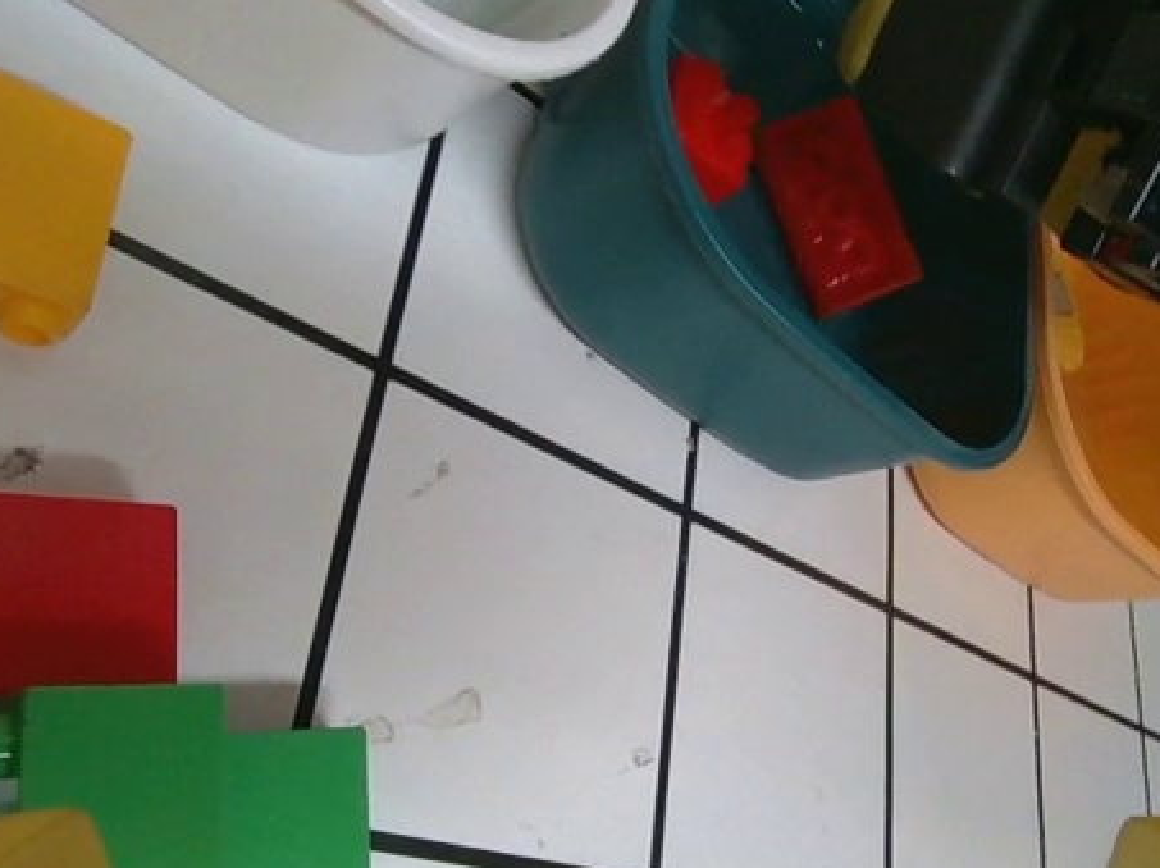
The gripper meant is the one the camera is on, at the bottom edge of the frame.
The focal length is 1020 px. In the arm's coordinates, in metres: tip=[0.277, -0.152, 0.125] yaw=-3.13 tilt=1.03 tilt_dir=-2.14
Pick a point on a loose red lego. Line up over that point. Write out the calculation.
Loose red lego: at (26, 592)
Going straight down, the gripper lands at: (222, 855)
Gap right in the image ≈ -0.030 m
Gap up in the image ≈ 0.038 m
Image right, in the arm's axes = (cos(yaw), sin(yaw)) = (cos(-3.13), sin(-3.13)) = (-1.000, -0.012)
Image up, in the arm's axes = (-sin(yaw), cos(yaw)) = (0.012, -1.000)
Move = gap right × image right + gap up × image up = -0.030 × (-1.000, -0.012) + 0.038 × (0.012, -1.000) = (0.030, -0.038) m
Target = tip + move = (0.277, -0.152) + (0.030, -0.038) = (0.307, -0.190) m
Distance to move = √(0.030² + (-0.038)²) = 0.048 m
Lined up before the move (within 0.02 m)? 0.048 ≥ 0.02, so no
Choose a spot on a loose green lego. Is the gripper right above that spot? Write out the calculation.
Loose green lego: at (201, 823)
Going straight down, the gripper lands at: (222, 855)
Gap right in the image ≈ -0.004 m
Gap up in the image ≈ 0.004 m
Image right, in the arm's axes = (cos(yaw), sin(yaw)) = (cos(-3.13), sin(-3.13)) = (-1.000, -0.012)
Image up, in the arm's axes = (-sin(yaw), cos(yaw)) = (0.012, -1.000)
Move = gap right × image right + gap up × image up = -0.004 × (-1.000, -0.012) + 0.004 × (0.012, -1.000) = (0.004, -0.004) m
Target = tip + move = (0.277, -0.152) + (0.004, -0.004) = (0.281, -0.156) m
Distance to move = √(0.004² + (-0.004)²) = 0.006 m
Lined up (within 0.02 m)? 0.006 < 0.02, so yes
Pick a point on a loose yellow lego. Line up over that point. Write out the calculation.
Loose yellow lego: at (3, 195)
Going straight down, the gripper lands at: (222, 855)
Gap right in the image ≈ -0.045 m
Gap up in the image ≈ 0.105 m
Image right, in the arm's axes = (cos(yaw), sin(yaw)) = (cos(-3.13), sin(-3.13)) = (-1.000, -0.012)
Image up, in the arm's axes = (-sin(yaw), cos(yaw)) = (0.012, -1.000)
Move = gap right × image right + gap up × image up = -0.045 × (-1.000, -0.012) + 0.105 × (0.012, -1.000) = (0.046, -0.104) m
Target = tip + move = (0.277, -0.152) + (0.046, -0.104) = (0.323, -0.256) m
Distance to move = √(0.046² + (-0.104)²) = 0.114 m
Lined up before the move (within 0.02 m)? 0.114 ≥ 0.02, so no
